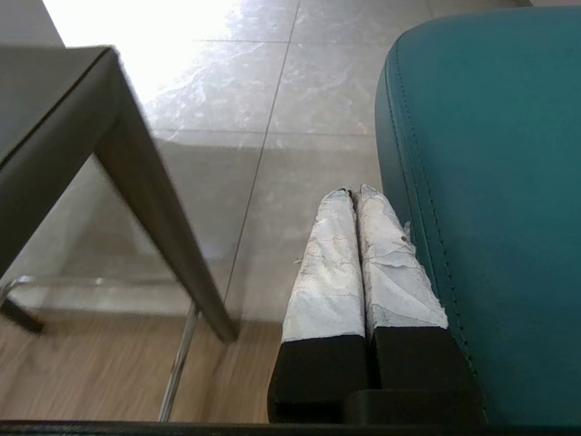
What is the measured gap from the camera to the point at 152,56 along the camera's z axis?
1.557 metres

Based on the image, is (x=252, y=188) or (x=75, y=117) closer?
(x=75, y=117)

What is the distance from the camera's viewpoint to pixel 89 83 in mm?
311

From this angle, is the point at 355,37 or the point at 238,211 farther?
the point at 355,37

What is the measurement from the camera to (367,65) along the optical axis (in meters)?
1.422

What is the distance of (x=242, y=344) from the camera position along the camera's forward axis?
751 mm

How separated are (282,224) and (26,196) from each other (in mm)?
697

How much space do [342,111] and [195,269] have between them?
0.851 meters

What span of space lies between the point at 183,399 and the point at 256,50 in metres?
1.295

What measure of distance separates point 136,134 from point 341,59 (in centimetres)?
124.7

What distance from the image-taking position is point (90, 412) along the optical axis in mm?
691

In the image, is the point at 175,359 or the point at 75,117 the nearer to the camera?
the point at 75,117

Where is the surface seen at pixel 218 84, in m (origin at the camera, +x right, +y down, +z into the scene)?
(-0.247, -0.466, 1.387)

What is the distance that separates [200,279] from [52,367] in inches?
15.87

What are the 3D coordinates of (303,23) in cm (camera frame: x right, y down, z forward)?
(5.9, -83.4, 168.3)

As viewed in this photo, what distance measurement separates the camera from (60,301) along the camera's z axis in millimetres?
844

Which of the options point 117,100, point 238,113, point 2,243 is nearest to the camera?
point 2,243

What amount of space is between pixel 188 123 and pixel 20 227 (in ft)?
3.377

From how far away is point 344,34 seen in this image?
5.232ft

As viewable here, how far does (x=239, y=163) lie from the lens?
109.9 cm

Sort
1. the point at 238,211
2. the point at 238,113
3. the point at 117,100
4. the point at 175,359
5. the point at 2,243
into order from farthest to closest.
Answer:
1. the point at 238,113
2. the point at 238,211
3. the point at 175,359
4. the point at 117,100
5. the point at 2,243

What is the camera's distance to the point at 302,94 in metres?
1.318

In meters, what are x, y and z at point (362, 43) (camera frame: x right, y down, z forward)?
(0.286, -0.693, 1.538)
